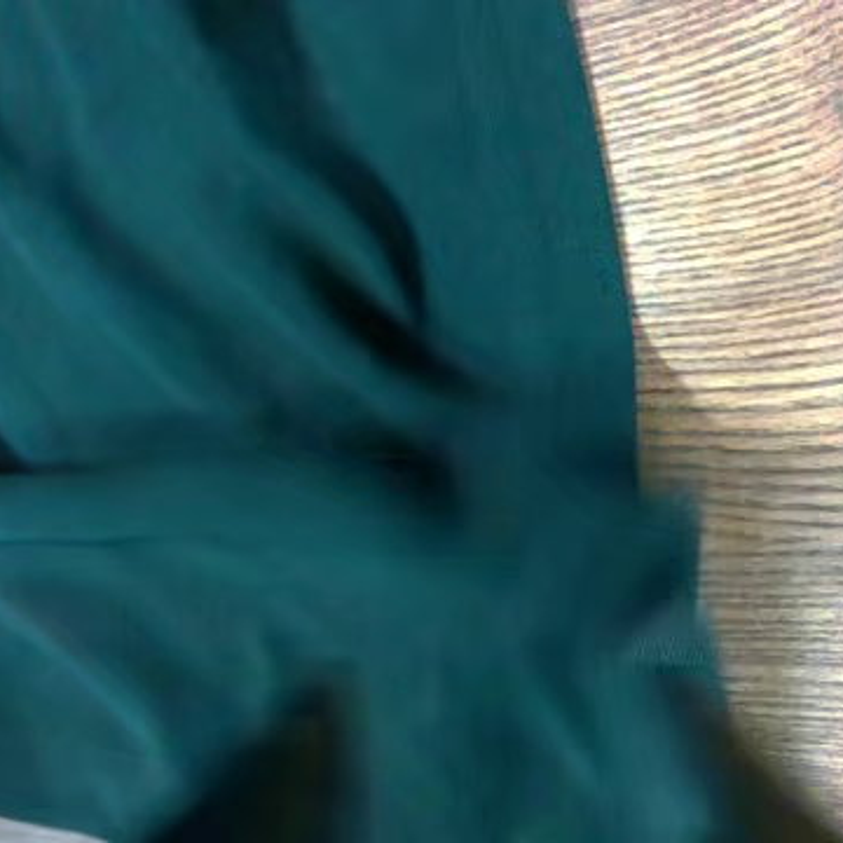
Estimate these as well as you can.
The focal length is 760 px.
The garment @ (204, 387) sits 13.3 cm from the gripper's fingertips.
